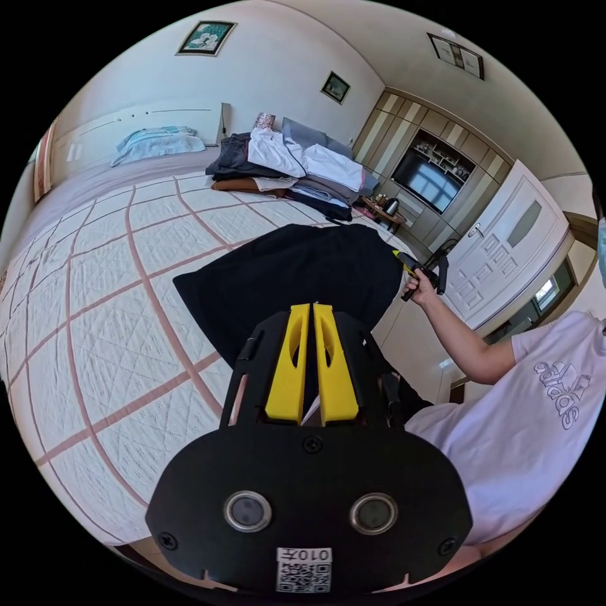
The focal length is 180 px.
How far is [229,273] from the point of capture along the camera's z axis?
348 millimetres

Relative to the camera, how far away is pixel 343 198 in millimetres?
733

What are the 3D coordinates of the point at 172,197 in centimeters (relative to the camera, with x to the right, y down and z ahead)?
(-50.7, -42.8, 48.7)

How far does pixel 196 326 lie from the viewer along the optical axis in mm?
274

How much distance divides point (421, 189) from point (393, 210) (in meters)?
1.677

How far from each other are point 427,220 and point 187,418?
180.58 inches

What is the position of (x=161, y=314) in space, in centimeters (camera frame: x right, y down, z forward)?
(-25.5, 1.0, 25.7)

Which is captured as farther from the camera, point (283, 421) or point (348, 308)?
point (348, 308)

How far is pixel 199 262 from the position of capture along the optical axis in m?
0.357

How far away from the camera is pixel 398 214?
2.664 metres

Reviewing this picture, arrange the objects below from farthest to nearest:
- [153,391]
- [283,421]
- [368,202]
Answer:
[368,202], [153,391], [283,421]

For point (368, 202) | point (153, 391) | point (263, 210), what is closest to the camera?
point (153, 391)

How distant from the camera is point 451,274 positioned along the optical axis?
1818mm

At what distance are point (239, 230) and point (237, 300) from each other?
275 millimetres

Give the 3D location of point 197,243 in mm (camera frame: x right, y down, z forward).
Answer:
(-274, -169, 391)

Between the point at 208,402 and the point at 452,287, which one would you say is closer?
the point at 208,402

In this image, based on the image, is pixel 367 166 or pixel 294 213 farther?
pixel 367 166

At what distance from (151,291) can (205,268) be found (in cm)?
12.4

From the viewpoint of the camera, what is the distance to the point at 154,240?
0.346 metres

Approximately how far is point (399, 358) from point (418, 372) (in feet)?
0.796

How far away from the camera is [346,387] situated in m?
0.070

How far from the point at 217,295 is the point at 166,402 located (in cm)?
20.6

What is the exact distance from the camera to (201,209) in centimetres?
48.7
